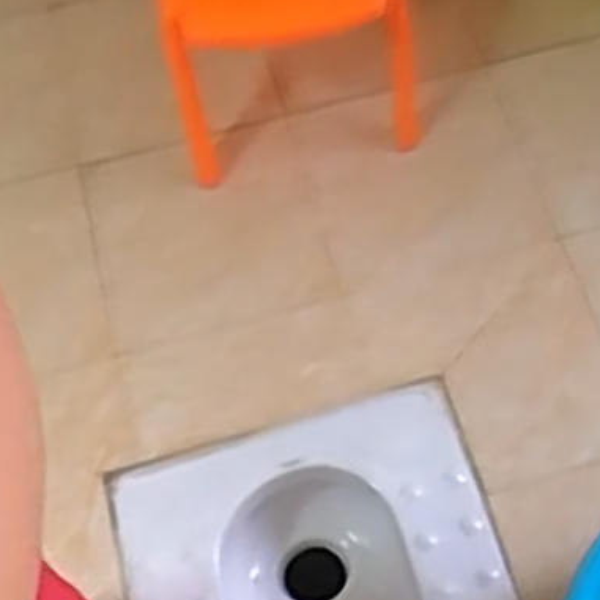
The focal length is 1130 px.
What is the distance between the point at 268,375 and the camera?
1.419 m

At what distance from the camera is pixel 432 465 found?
1.361m

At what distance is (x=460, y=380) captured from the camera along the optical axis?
55.12 inches

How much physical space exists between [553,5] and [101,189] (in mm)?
694

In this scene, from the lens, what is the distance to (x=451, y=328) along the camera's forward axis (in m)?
1.448

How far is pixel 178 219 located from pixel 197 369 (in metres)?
0.234

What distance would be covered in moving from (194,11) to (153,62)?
100 mm

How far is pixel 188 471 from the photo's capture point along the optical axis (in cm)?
136.4

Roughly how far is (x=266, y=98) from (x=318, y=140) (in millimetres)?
96

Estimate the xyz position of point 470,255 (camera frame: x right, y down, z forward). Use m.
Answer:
(0.227, -0.059, 1.502)

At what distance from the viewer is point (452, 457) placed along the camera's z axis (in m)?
1.362

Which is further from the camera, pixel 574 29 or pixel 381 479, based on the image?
pixel 574 29

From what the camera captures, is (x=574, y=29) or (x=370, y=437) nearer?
(x=370, y=437)

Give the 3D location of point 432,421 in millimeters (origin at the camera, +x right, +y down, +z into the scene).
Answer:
(161, 147, 1384)

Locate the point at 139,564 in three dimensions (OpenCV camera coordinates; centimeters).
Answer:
(-18.3, 30.2, 132.0)

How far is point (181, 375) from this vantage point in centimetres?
141.5

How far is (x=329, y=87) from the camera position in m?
1.547

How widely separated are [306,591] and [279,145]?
1.951ft

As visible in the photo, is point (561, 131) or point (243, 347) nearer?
point (243, 347)

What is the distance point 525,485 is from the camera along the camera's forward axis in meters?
1.350

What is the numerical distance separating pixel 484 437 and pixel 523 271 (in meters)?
0.245
